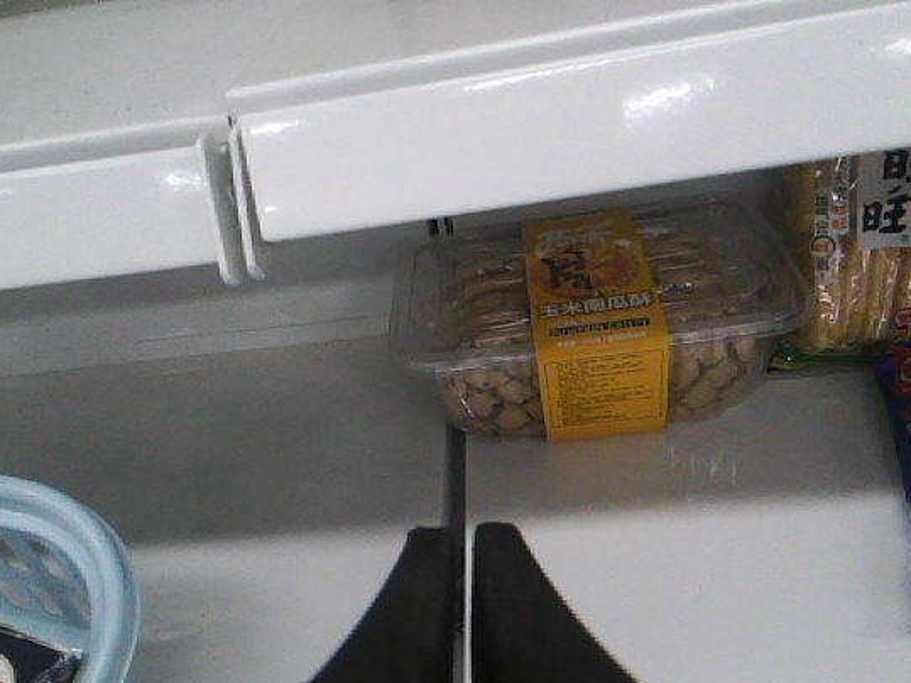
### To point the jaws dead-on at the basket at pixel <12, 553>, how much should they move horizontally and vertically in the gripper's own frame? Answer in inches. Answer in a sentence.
Move 7.1 inches left and 4.6 inches down.

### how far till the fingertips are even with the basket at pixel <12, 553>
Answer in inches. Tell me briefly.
7.6 inches ahead.

